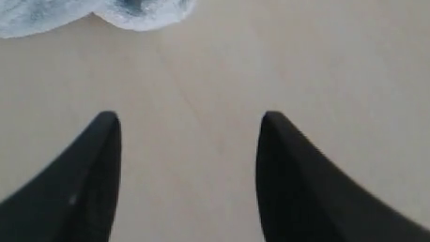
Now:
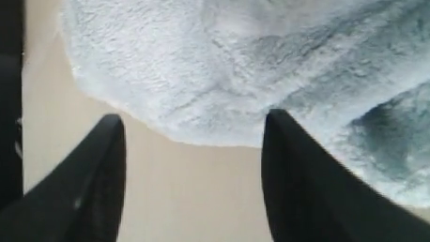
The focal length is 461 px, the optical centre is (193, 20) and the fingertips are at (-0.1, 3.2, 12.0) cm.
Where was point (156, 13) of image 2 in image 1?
out of view
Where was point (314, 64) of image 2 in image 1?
out of view
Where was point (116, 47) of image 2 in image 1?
out of view
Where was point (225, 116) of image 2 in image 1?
[43, 8]
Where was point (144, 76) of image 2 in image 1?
out of view
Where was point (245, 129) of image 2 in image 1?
[59, 9]
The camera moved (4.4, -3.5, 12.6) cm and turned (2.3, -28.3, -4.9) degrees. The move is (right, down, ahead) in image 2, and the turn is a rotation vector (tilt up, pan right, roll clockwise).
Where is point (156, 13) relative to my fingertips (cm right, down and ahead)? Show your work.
Match in image 1: out of view, so can't triangulate
Depth by eye ≈ 18.3 cm
Right of the camera = (x - centre x) · depth / focal length = (156 - 193) · 18.3 / 461 = -1.5 cm
Down from the camera = (y - centre y) · depth / focal length = (13 - 20) · 18.3 / 461 = -0.3 cm
From the fingertips = (right, down, depth) - fingertips = (-1.5, -0.3, 18.3) - (-0.1, 3.2, 12.0) = (-1.4, -3.5, 6.3) cm
Would the fingertips close on that exact spot? no
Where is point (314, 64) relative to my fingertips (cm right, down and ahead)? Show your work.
Match in image 1: out of view, so can't triangulate
Depth by eye ≈ 14.1 cm
Right of the camera = (x - centre x) · depth / focal length = (314 - 193) · 14.1 / 461 = 3.7 cm
Down from the camera = (y - centre y) · depth / focal length = (64 - 20) · 14.1 / 461 = 1.3 cm
From the fingertips = (right, down, depth) - fingertips = (3.7, 1.3, 14.1) - (-0.1, 3.2, 12.0) = (3.8, -1.9, 2.1) cm
Would the fingertips close on that exact spot? no
